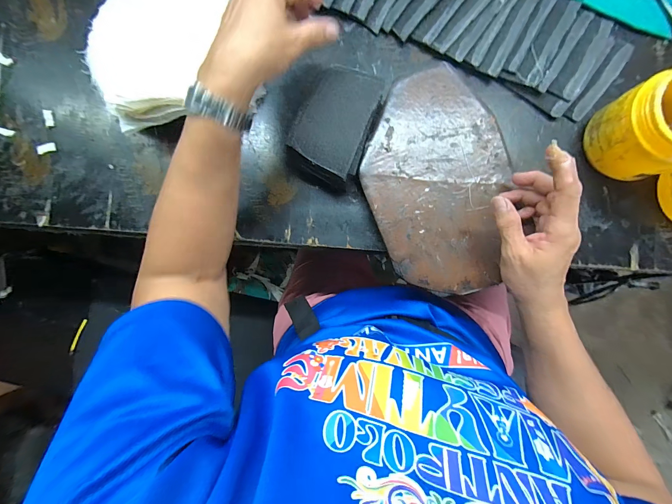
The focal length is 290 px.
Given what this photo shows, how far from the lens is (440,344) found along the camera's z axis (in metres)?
0.289

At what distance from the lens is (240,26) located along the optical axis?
0.753 feet

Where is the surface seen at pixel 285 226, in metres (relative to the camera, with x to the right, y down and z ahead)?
(-0.065, -0.032, 0.362)

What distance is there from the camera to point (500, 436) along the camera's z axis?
19.8cm

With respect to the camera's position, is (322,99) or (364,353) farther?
(322,99)

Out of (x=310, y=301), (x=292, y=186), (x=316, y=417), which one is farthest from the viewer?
(x=310, y=301)

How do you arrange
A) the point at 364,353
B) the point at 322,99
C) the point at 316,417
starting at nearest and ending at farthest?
1. the point at 316,417
2. the point at 364,353
3. the point at 322,99

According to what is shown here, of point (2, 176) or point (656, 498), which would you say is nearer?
point (656, 498)

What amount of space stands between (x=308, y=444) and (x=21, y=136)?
20.41 inches

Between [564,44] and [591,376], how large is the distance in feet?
1.229

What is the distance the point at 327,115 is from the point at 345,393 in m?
0.285

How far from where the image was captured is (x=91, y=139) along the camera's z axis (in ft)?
1.224

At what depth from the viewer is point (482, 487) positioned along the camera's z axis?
17.1 cm

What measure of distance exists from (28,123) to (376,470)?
0.561m

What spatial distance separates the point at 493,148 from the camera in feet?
1.112

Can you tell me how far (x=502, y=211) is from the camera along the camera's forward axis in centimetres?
28.5

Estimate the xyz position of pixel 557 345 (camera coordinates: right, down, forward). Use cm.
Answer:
(22.3, 9.4, 28.8)

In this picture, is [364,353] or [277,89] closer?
[364,353]

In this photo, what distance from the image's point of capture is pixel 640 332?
38.86 inches

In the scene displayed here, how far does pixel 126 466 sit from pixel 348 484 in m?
0.117

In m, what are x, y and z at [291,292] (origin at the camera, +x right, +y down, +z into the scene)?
(-0.082, 0.074, 0.518)

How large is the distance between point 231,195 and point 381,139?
0.188 metres

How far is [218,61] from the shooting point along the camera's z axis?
0.226 m
